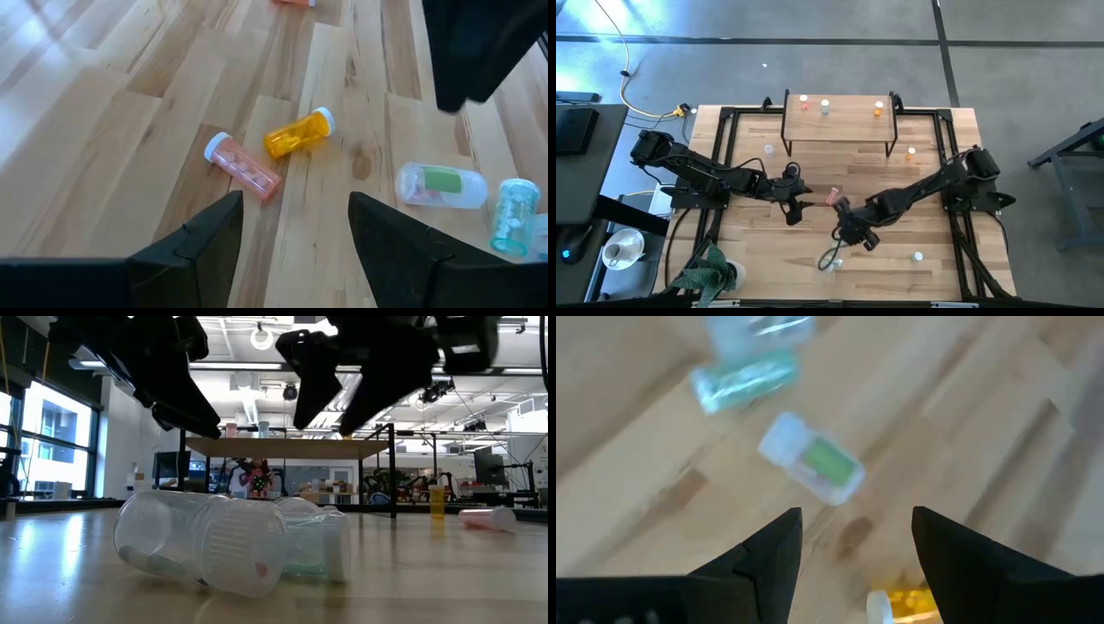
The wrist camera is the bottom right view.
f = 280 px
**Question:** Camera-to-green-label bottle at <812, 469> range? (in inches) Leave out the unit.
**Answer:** 6.4

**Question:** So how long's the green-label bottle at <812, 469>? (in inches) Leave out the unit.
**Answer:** 2.5

